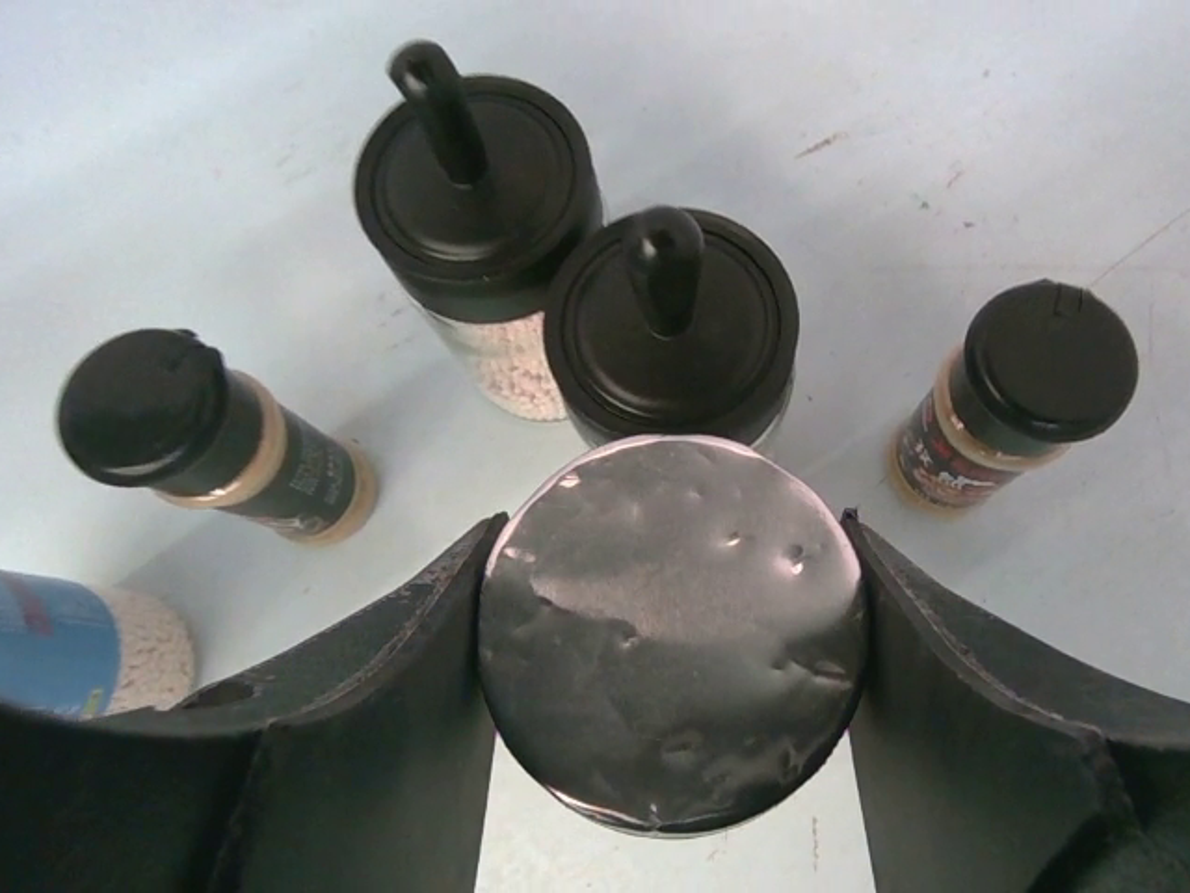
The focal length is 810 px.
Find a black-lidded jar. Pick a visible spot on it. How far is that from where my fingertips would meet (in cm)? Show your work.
Where the fingertips would meet: pixel (676, 537), depth ≈ 14.9 cm
Black-lidded jar: pixel (171, 423), depth ≈ 19.1 cm
Ahead = object depth − fingertip depth = 19.1 − 14.9 = 4.2 cm
Right of the fingertips ≈ -12.2 cm
Down from the fingertips ≈ -2.2 cm
Straight-line distance = √(ahead² + right² + down²) = √(4.2² + (-12.2)² + (-2.2)²) = 13.1 cm
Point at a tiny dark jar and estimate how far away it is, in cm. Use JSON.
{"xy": [675, 306], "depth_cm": 17.2}
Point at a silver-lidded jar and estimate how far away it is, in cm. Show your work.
Location: (675, 627)
Edges: (665, 438), (681, 834)
Size in pixels = √((681 − 665)² + (834 − 438)²) = 396 px
Actual size ≈ 5.4 cm
Depth = focal length × actual size ÷ size in pixels = 810 × 5.4 ÷ 396 = 11.0 cm
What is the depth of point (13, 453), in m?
0.303
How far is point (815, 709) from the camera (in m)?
0.109
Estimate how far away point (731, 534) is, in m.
0.116
